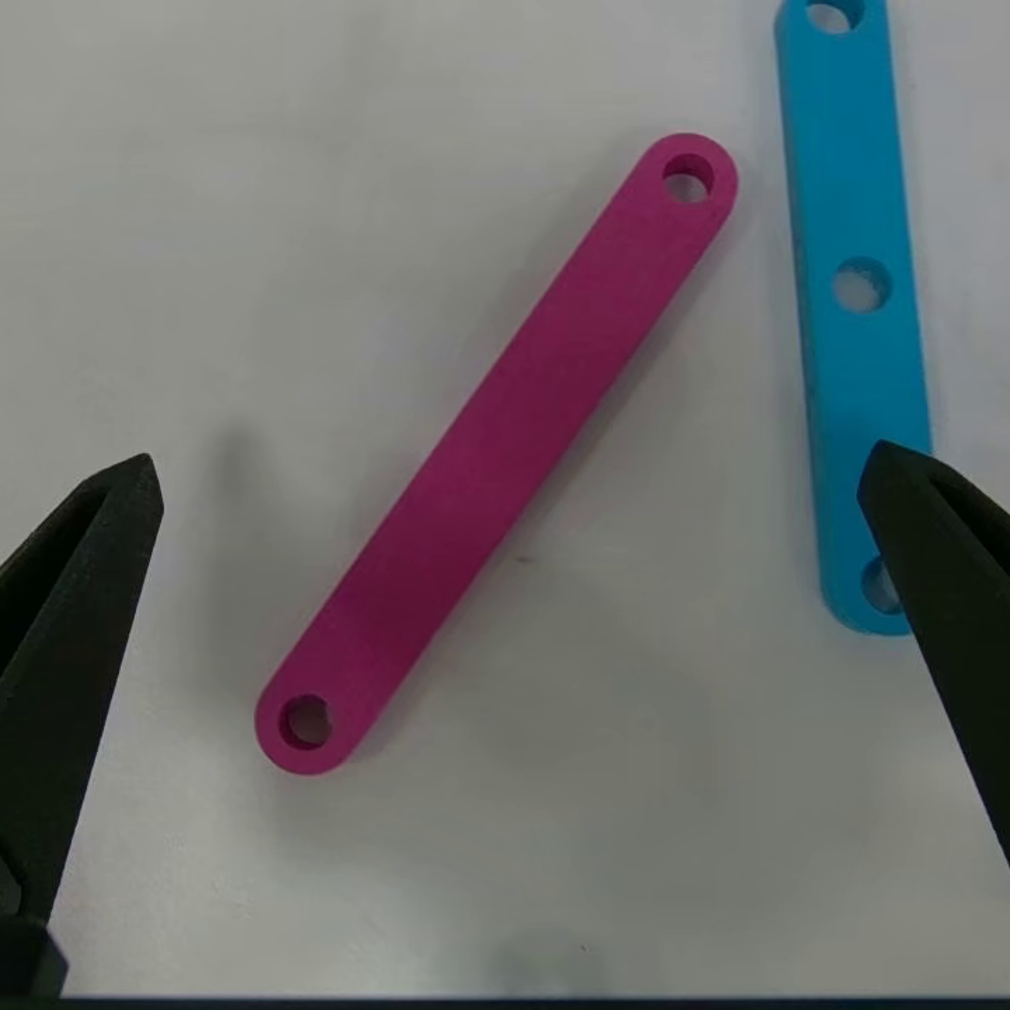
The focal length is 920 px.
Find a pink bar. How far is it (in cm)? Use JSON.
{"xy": [505, 443], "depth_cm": 15.1}
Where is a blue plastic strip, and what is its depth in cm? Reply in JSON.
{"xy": [847, 191], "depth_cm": 15.6}
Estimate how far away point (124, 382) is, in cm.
16.5
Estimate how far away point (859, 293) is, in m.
0.158
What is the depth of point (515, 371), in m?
0.153
